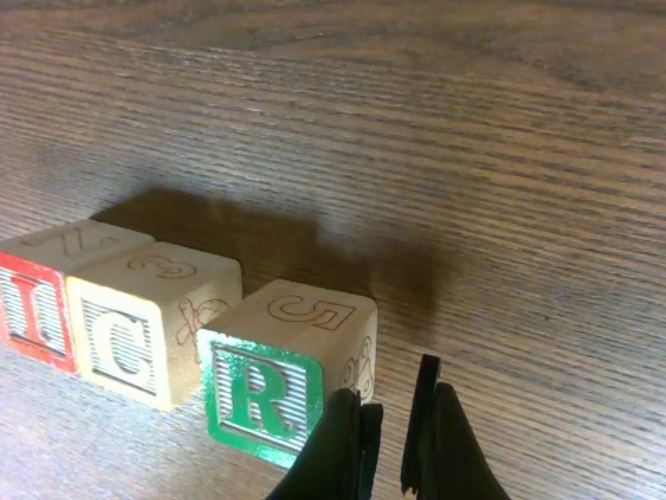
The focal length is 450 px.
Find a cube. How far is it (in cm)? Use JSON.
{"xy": [28, 261], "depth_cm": 11.1}
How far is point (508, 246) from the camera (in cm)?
9.6
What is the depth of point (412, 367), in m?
0.11
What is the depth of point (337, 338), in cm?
9.4
